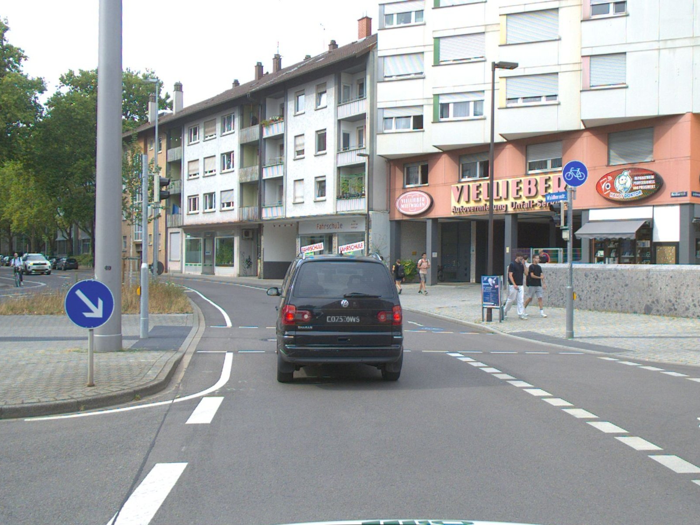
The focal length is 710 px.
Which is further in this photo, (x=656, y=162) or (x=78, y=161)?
(x=78, y=161)

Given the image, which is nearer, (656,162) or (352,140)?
(656,162)

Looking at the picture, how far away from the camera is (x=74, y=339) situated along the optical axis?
1538 cm

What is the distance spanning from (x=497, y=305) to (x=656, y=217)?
39.0 ft

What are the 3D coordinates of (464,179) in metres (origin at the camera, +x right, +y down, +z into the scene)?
(5.98, -4.14, 36.71)

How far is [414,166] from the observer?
3984 cm

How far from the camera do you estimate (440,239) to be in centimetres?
4341

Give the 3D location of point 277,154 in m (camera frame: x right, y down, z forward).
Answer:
(-5.23, -7.40, 51.20)

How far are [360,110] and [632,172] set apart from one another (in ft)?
58.5

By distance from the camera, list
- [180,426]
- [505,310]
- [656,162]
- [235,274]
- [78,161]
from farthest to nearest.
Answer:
1. [78,161]
2. [235,274]
3. [656,162]
4. [505,310]
5. [180,426]

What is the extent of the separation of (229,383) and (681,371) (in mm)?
7148

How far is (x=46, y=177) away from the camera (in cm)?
7895

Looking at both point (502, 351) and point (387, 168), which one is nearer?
point (502, 351)

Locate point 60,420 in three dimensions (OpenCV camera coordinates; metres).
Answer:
(-3.18, 1.65, 7.92)

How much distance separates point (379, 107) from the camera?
3917 centimetres

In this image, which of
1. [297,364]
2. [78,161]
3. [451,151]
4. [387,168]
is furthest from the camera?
[78,161]

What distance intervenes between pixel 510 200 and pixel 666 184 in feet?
26.5

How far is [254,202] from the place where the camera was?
53834 mm

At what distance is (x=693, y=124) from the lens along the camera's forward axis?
88.6ft

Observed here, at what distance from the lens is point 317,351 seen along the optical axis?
350 inches

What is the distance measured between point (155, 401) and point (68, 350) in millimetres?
5366

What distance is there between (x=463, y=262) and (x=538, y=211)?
9.56 m

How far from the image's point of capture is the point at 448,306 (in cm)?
2630
